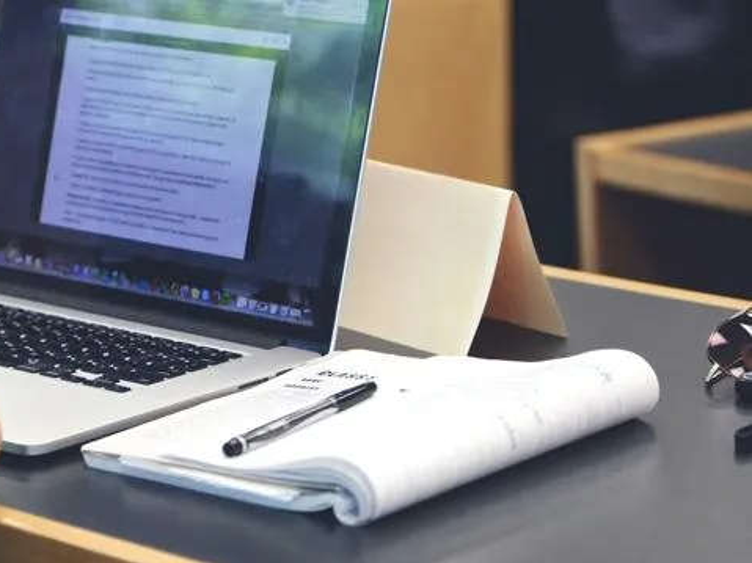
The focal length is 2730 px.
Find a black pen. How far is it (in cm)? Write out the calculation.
Location: (299, 419)
Edge pixels: (225, 450), (377, 385)
Apparent span = sqrt((377 - 225)^2 + (450 - 385)^2) = 165 px
Physical span ≈ 10.9 cm
Depth = focal length * physical span / apparent span = 2730 * 10.9 / 165 = 180.3 cm
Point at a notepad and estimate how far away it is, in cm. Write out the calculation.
Location: (383, 430)
Edge pixels: (87, 463), (657, 392)
Apparent span = sqrt((657 - 87)^2 + (463 - 392)^2) = 574 px
Physical span ≈ 37.1 cm
Depth = focal length * physical span / apparent span = 2730 * 37.1 / 574 = 176.5 cm
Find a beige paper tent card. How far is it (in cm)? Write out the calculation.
Location: (441, 262)
Edge pixels: (354, 234), (554, 298)
Apparent span = sqrt((554 - 354)^2 + (298 - 234)^2) = 210 px
Physical span ≈ 16.1 cm
Depth = focal length * physical span / apparent span = 2730 * 16.1 / 210 = 209.3 cm
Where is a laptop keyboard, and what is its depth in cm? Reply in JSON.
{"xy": [69, 345], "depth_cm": 204.6}
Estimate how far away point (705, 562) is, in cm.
164.1
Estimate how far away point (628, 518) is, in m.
1.71
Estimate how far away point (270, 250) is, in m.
2.07
